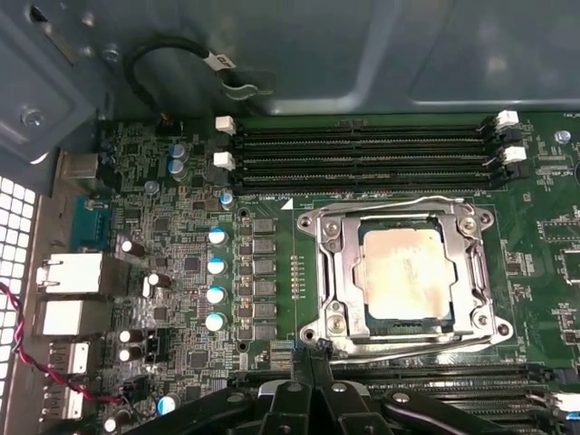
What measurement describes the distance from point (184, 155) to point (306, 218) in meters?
0.07

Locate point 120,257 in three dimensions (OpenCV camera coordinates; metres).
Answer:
(-0.085, 0.018, 0.181)

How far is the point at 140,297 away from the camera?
17.7 cm

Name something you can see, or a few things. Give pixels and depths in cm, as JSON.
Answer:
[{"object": "cpu", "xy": [405, 272], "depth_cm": 17.2}, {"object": "metal retention bracket", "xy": [332, 272], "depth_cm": 17.5}]

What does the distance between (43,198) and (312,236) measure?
0.12m

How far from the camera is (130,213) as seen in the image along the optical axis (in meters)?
0.19

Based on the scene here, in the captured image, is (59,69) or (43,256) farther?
(43,256)

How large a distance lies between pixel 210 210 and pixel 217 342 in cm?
6.6

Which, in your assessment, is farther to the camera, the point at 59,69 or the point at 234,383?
the point at 234,383

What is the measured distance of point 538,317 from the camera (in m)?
0.17

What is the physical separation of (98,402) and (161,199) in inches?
3.93

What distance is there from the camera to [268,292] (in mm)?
172

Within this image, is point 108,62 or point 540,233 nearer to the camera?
point 108,62

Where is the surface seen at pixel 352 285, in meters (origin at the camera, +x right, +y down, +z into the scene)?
(0.030, 0.030, 0.172)

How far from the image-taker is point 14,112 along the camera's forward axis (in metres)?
0.12

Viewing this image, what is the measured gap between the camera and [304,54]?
162 millimetres

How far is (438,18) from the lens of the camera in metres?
0.14

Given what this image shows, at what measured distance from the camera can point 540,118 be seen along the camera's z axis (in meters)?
0.20
